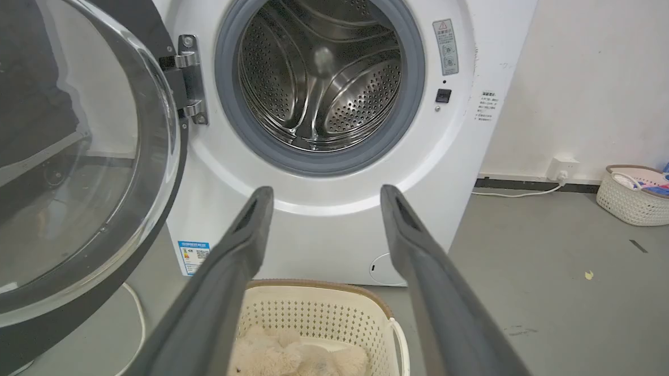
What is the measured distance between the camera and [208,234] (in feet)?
1.91

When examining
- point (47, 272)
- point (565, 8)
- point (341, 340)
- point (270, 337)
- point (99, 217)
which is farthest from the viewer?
point (565, 8)

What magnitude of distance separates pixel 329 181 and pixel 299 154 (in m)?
0.08

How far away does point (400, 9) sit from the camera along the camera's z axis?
386 millimetres

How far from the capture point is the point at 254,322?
0.54m

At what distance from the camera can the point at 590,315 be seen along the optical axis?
0.67m

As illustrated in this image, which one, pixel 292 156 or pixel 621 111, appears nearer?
pixel 292 156

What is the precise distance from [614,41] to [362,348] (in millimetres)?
1226

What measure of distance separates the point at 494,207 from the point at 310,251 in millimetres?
782

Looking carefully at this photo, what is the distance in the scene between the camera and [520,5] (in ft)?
1.20

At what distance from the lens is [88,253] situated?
281mm

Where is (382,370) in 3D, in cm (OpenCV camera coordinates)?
(7.8, 30.5, 46.4)

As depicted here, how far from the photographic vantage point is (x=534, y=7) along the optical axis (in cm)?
36.5

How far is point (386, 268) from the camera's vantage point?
0.64 meters

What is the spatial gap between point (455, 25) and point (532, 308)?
2.241ft

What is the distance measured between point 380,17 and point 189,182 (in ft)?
1.43

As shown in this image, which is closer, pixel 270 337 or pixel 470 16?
pixel 470 16

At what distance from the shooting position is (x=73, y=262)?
27.0cm

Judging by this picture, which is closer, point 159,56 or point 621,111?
point 159,56

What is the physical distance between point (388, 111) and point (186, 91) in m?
0.34

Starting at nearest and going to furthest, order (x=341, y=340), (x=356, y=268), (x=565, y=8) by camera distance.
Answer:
(x=341, y=340) → (x=356, y=268) → (x=565, y=8)

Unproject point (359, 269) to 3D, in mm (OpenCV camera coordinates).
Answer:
(54, 188, 639)

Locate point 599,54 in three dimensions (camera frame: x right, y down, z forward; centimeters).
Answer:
(89.6, -45.1, 87.7)
